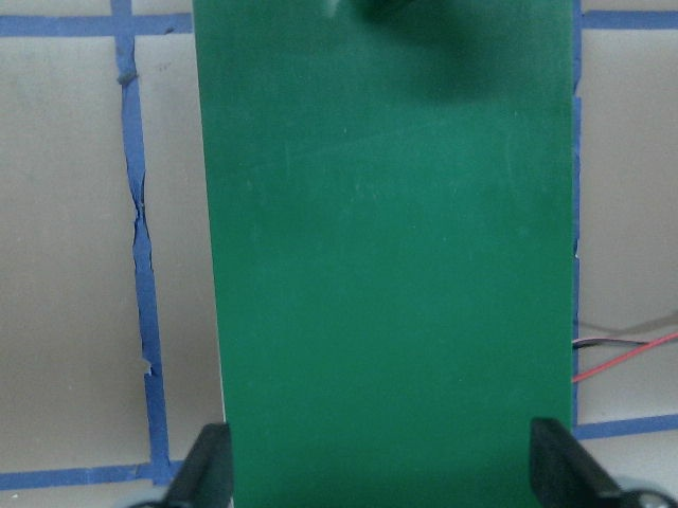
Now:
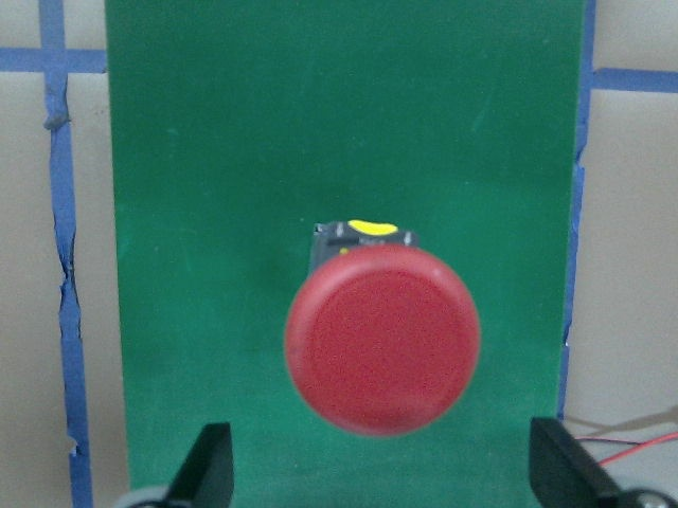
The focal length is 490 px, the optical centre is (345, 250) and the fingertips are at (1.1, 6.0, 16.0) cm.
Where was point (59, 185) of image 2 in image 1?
[130, 133]
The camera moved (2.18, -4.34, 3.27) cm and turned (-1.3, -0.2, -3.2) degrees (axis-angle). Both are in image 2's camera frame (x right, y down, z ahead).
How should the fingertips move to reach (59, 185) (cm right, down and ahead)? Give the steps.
Same point in image 1: (130, 133)
Lens distortion: small
With the camera's turn undone = (130, 133) rotated by (1.3, 0.2, 3.2) degrees = (138, 110)
Disparity in x = 138 - 59 = 79 px
Pixels from centre = 138 - 345 = -207 px
Depth = (focal length × move right - pixels from centre × move ahead) / disparity = (490 × 2.18 - (-207) × 3.27) / 79 = (1068.2 - (-676.89)) / 79 = 1745.09 / 79 = 22.1 cm
Right of the camera = (x - centre x) × depth / focal length = (59 - 345) × 22.1 / 490 = -12.9 cm
Down from the camera = (y - centre y) × depth / focal length = (185 - 250) × 22.1 / 490 = -2.9 cm
From the fingertips = (right, down, depth) - fingertips = (-12.9, -2.9, 22.1) - (1.1, 6.0, 16.0) = (-14.0, -8.9, 6.1) cm
Between the fingers? no
